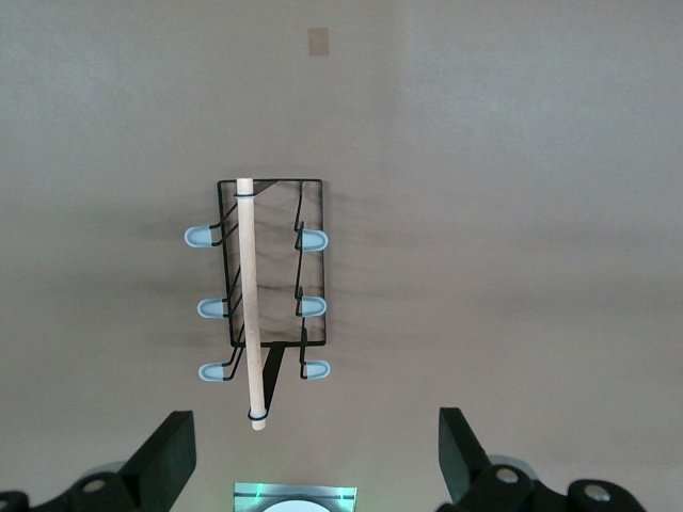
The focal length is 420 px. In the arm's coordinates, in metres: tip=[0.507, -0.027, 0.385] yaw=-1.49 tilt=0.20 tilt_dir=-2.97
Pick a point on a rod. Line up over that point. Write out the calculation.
Rod: at (245, 184)
Spot straight below the gripper: (330, 222)
Gap right in the picture ≈ -0.069 m
Gap up in the picture ≈ 0.070 m
Picture right, in the arm's axes = (cos(yaw), sin(yaw)) = (cos(-1.49), sin(-1.49)) = (0.081, -0.997)
Picture up, in the arm's axes = (-sin(yaw), cos(yaw)) = (0.997, 0.081)
Move = gap right × picture right + gap up × picture up = -0.069 × (0.081, -0.997) + 0.070 × (0.997, 0.081) = (0.064, 0.074) m
Goal = tip + move = (0.507, -0.027) + (0.064, 0.074) = (0.571, 0.047) m
Length of the move = √(0.064² + 0.074²) = 0.098 m
Lined up to begin with (within 0.02 m)? 0.098 ≥ 0.02, so no
